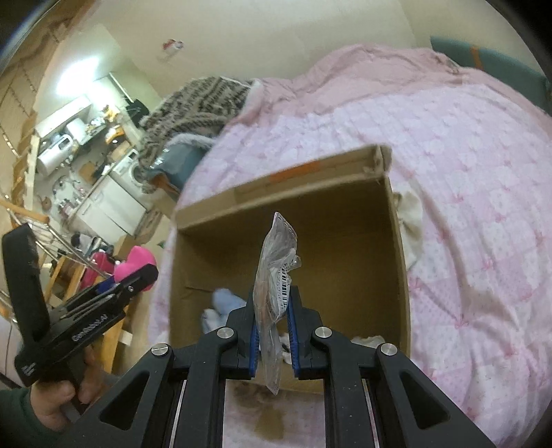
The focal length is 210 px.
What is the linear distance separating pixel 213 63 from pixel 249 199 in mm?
1447

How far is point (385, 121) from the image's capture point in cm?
46.9

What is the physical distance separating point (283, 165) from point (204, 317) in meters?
0.434

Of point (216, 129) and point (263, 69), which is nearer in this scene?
point (216, 129)

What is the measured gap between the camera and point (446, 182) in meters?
0.274

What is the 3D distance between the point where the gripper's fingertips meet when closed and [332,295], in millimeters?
148

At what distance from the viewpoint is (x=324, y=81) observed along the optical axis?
0.990 meters

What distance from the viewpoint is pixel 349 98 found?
719mm

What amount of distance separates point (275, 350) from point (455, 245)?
0.284m

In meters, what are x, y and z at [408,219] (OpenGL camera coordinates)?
(0.191, 0.028, -0.258)

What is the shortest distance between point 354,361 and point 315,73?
1469mm

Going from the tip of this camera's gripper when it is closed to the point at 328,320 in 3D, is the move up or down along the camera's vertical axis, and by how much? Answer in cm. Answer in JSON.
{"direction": "down", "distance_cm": 6.5}

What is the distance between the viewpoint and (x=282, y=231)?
4.33 inches

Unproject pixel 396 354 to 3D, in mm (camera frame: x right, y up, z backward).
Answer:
(45, -43, -61)

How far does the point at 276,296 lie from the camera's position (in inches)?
3.88

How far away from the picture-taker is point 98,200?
186.6 centimetres

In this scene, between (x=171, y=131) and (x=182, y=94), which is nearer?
(x=171, y=131)

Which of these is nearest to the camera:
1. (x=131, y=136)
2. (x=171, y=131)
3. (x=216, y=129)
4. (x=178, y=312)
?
(x=178, y=312)

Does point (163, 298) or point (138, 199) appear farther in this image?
point (138, 199)

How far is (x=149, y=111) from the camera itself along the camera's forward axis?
2.390 metres

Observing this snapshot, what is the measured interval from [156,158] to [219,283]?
0.665 meters

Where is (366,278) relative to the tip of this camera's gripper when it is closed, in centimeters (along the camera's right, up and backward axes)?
(11.2, -1.1, -11.0)

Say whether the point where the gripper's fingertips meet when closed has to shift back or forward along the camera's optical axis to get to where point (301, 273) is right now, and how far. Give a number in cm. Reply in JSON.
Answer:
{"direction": "forward", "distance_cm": 15.5}

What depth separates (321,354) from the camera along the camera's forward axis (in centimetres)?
7.0

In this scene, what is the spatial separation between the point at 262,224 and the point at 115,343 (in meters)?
1.510

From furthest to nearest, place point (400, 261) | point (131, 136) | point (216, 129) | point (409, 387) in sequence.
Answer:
point (131, 136) > point (216, 129) > point (400, 261) > point (409, 387)

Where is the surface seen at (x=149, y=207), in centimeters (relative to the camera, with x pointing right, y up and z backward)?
(-173.5, 43.4, -257.2)
